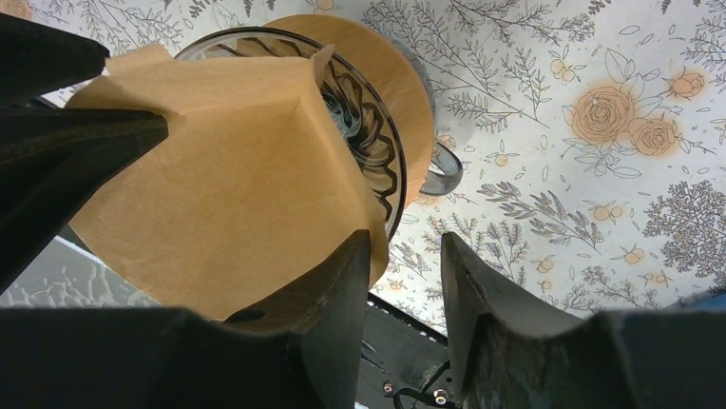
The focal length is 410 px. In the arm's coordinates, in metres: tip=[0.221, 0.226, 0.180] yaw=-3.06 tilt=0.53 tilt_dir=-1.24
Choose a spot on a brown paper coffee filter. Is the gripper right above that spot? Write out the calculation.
Brown paper coffee filter: pixel (236, 204)
Going straight down, the gripper lands at: (426, 173)
Gap right in the image ≈ -0.061 m
Gap up in the image ≈ 0.011 m, after correcting for the viewing angle (in raw pixels, the point is below the landing spot)
Image right, in the arm's axes = (cos(yaw), sin(yaw)) = (cos(-3.06), sin(-3.06)) = (-0.997, -0.082)
Image up, in the arm's axes = (-sin(yaw), cos(yaw)) = (0.082, -0.997)
Move = gap right · image right + gap up · image up = -0.061 · (-0.997, -0.082) + 0.011 · (0.082, -0.997) = (0.062, -0.006) m
Goal = tip + move = (0.221, 0.226) + (0.062, -0.006) = (0.283, 0.220) m
Length of the move = √(0.062² + (-0.006)²) = 0.062 m
Lined up (within 0.02 m)? 0.062 ≥ 0.02, so no
